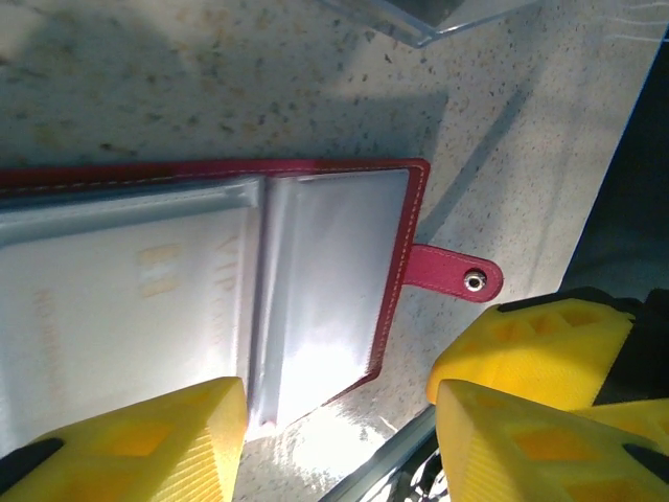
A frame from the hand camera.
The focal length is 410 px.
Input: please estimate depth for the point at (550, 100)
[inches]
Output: 10.1 inches
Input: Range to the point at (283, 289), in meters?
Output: 0.122 meters
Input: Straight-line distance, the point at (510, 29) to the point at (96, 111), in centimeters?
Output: 18.0 centimeters
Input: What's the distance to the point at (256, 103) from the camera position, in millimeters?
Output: 102 millimeters
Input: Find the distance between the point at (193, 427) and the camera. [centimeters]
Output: 6.7 centimeters
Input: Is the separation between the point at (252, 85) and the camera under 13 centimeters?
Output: yes
